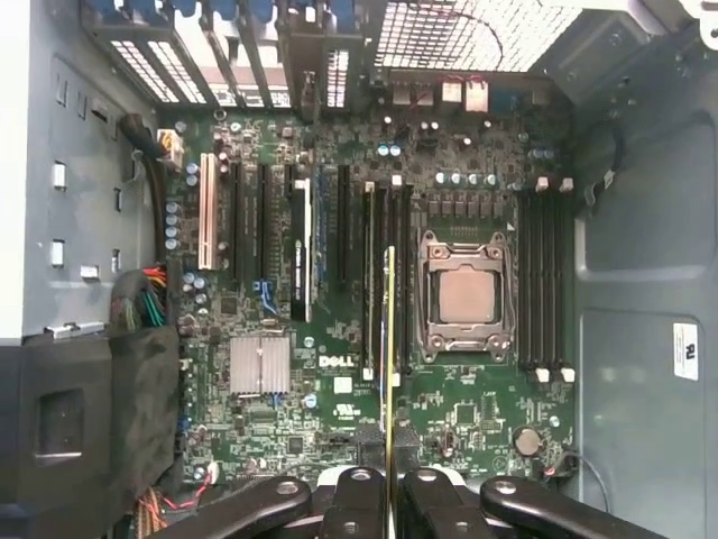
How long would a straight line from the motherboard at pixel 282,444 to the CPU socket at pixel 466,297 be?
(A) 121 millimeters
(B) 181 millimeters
B

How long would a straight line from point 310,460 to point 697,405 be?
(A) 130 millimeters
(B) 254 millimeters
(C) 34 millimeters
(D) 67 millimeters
B

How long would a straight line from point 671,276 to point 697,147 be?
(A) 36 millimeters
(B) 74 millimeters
B

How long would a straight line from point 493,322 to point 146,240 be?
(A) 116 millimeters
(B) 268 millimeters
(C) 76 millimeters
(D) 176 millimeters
B

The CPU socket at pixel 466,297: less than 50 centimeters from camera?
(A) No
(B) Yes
B

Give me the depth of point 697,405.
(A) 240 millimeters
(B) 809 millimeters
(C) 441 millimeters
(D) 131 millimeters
A

